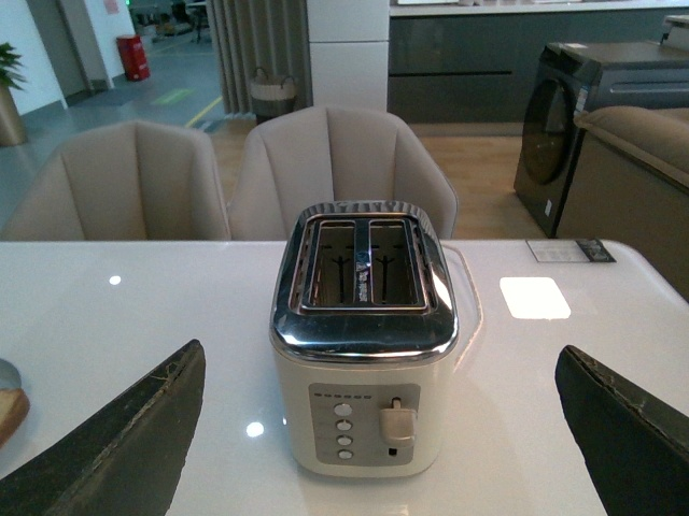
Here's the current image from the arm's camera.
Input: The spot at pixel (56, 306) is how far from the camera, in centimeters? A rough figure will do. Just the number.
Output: 66
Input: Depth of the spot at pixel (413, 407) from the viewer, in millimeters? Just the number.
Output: 335
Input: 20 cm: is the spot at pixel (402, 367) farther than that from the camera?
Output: Yes
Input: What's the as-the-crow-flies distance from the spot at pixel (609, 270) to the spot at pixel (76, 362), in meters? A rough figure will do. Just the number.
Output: 0.82
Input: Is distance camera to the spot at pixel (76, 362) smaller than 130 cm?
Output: Yes
